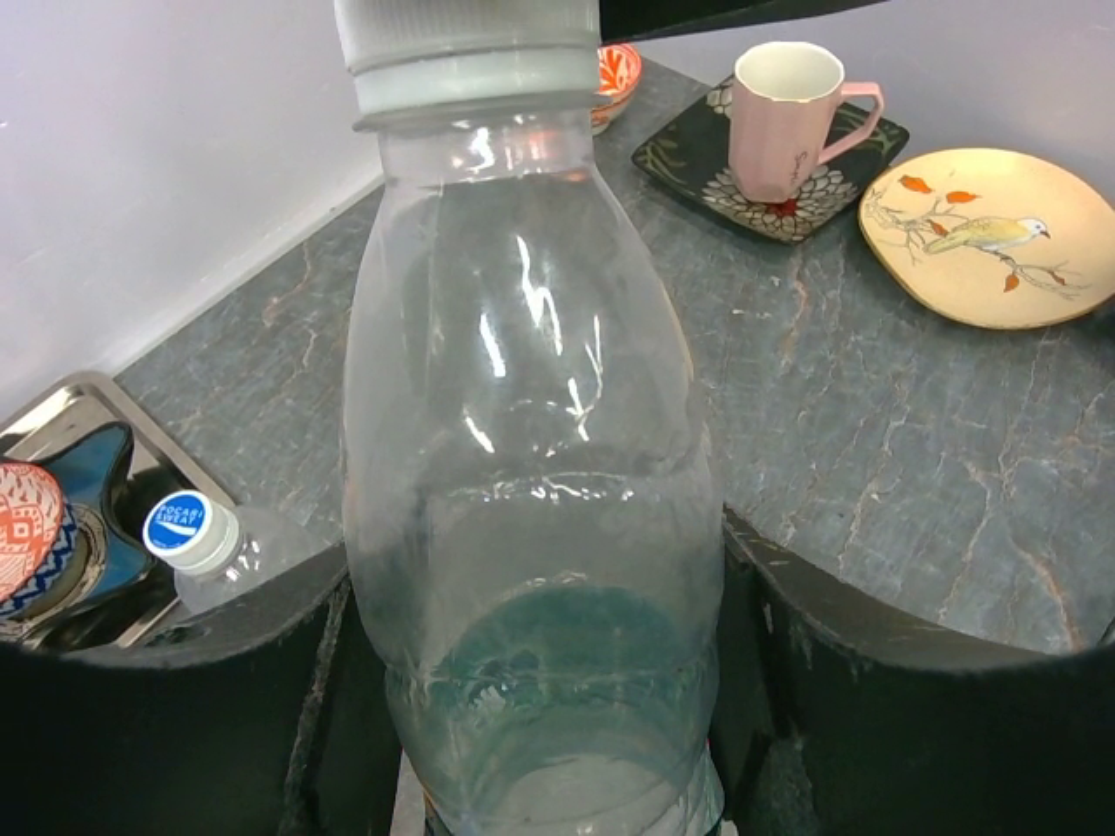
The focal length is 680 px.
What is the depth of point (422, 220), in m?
0.081
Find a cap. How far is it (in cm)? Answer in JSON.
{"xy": [192, 532], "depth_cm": 27.6}
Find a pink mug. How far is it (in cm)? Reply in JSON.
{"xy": [791, 87], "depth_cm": 54.8}
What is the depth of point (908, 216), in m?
0.586
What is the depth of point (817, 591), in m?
0.092
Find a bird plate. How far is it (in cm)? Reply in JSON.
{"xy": [993, 235], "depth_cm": 56.9}
